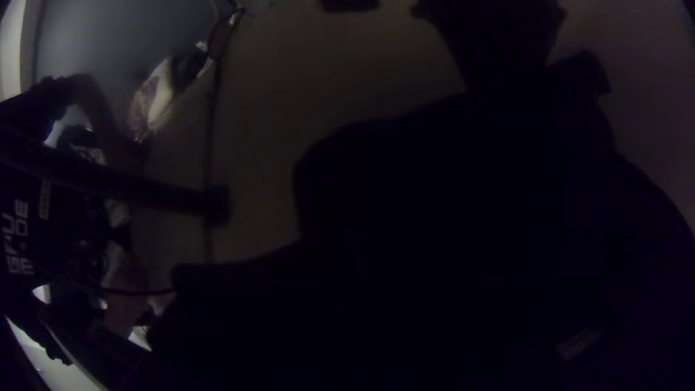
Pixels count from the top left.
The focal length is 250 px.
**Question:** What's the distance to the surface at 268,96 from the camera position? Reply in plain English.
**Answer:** The depth is 26cm.

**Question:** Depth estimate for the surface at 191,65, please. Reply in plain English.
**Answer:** Around 168cm.

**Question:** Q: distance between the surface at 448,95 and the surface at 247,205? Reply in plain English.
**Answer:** About 21cm.

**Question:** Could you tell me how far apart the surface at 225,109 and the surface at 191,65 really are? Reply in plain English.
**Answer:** Just about 198cm.

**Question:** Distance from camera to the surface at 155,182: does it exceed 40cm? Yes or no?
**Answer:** No.

